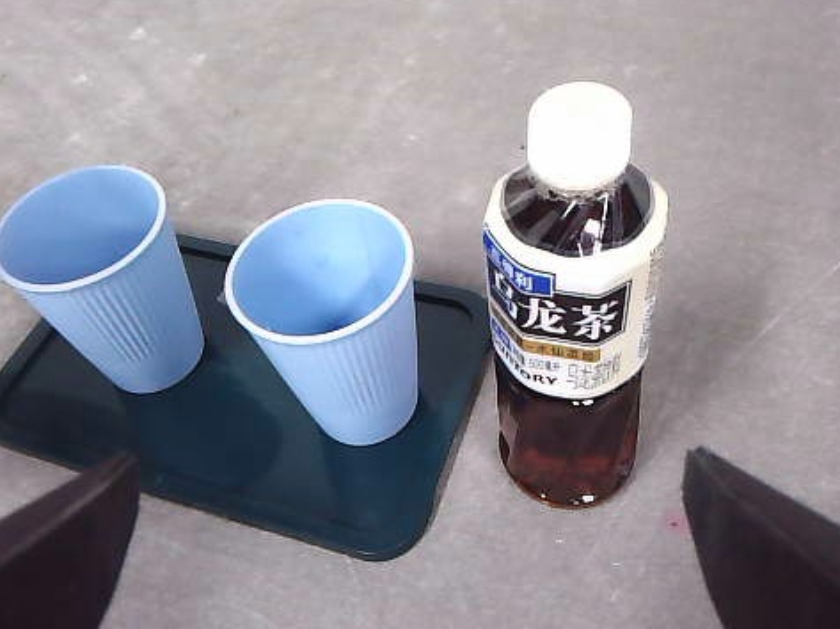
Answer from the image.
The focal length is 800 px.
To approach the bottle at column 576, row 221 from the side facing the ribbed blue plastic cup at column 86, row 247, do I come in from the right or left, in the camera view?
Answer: left
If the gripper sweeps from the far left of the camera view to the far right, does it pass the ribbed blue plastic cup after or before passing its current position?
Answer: before
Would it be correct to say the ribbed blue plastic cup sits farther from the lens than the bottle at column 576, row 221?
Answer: yes
